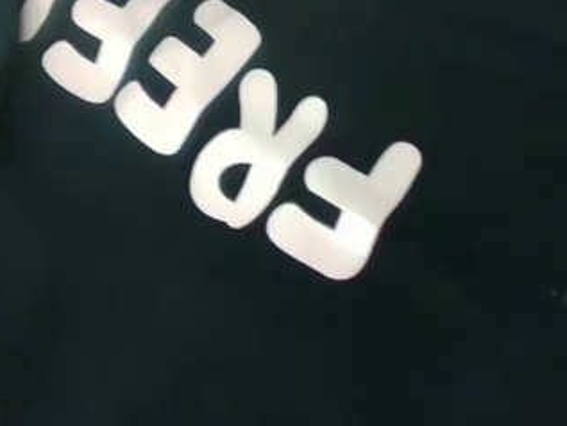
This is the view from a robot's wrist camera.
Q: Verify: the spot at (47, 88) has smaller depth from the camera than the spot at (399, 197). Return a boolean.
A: False
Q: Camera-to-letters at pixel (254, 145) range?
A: 13.8 in
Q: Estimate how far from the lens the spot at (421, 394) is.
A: 11.6 in
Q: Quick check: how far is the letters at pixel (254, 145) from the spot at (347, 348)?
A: 3.0 in
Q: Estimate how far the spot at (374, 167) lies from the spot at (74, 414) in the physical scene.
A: 4.7 in
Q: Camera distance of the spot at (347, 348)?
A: 12.2 in
